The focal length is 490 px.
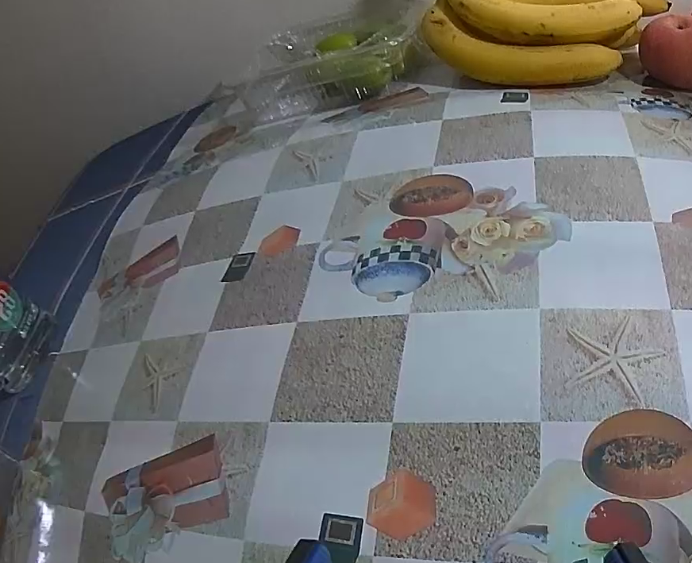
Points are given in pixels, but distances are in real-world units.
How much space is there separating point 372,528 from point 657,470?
0.124 meters

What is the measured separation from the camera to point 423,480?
19.2 cm

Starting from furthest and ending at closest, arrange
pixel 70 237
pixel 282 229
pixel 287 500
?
pixel 70 237
pixel 282 229
pixel 287 500

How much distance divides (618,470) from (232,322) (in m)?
0.234

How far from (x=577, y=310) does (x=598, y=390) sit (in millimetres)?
46

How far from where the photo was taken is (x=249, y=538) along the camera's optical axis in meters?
0.204

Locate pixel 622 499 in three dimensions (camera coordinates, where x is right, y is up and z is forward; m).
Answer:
(0.107, -0.082, 0.154)

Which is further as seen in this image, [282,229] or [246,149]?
[246,149]

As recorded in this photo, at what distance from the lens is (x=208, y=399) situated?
270 millimetres

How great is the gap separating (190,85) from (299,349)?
0.504 metres

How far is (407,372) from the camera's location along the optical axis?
0.756 ft

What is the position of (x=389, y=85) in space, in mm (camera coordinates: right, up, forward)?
(31, 188, 438)

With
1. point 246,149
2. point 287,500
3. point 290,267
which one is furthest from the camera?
point 246,149

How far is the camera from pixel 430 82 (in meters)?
0.429

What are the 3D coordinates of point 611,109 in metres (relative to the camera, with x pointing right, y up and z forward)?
(0.186, 0.144, 0.317)

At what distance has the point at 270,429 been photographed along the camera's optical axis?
0.786ft

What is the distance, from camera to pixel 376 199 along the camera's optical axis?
327mm

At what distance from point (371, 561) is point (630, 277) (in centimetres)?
18.8

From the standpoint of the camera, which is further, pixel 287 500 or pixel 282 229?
pixel 282 229

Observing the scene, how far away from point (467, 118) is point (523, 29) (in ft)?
0.318

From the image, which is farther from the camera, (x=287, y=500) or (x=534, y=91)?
(x=534, y=91)

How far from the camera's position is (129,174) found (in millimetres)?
567

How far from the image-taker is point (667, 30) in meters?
0.299
